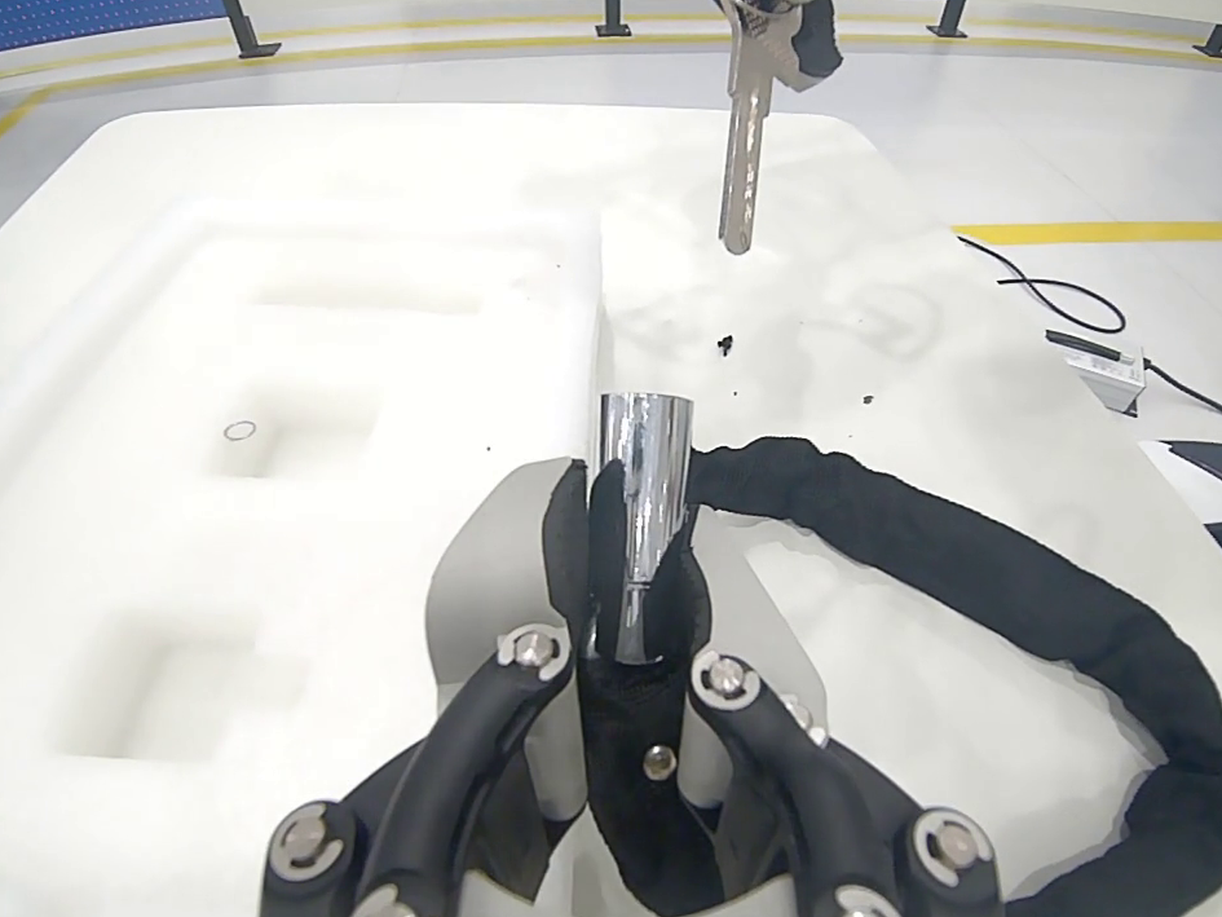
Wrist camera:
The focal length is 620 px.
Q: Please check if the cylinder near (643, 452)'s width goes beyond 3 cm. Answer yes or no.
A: No
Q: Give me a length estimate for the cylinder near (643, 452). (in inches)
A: About 2.0 in.
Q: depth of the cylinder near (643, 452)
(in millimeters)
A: Approximately 118 mm.
